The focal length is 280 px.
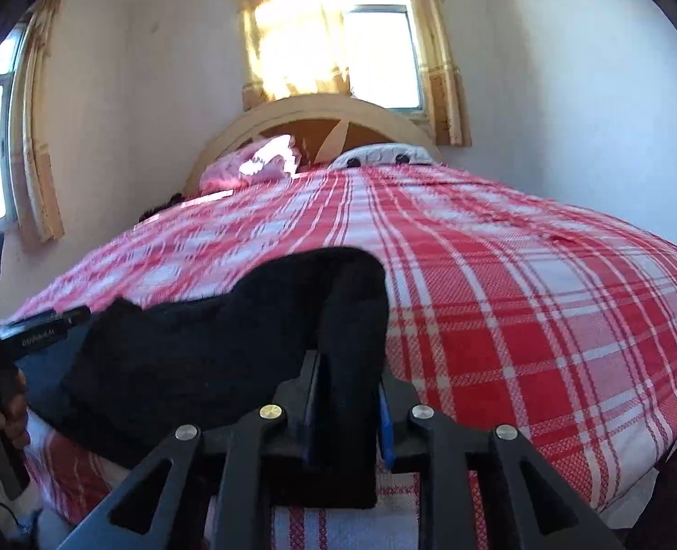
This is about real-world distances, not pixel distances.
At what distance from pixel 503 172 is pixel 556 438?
2.207 metres

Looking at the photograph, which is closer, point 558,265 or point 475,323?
point 475,323

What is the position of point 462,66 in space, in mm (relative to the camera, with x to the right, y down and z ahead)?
(876, -1504, 1445)

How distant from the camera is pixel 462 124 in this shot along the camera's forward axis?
1.568 meters

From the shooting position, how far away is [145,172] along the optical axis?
1.790 meters

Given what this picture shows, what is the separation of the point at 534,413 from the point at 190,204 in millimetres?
1405

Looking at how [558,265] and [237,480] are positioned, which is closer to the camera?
[237,480]

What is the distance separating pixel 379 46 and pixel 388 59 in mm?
122

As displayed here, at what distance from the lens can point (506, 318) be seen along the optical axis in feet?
0.539

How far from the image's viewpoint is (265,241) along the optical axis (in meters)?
0.450

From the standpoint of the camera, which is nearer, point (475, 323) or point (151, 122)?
point (475, 323)

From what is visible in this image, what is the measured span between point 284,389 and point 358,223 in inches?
15.67

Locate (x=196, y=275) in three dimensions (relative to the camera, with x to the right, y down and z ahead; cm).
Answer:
(-19.1, -0.1, 34.5)

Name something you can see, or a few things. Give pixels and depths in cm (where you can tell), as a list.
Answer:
- bed (545, 312): 15.9 cm
- black pants (229, 346)

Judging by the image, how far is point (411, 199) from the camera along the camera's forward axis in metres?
0.641

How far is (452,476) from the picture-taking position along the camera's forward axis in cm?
4.8

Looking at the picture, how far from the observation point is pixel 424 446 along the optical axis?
6.3cm

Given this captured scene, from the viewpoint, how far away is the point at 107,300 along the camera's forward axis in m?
0.338
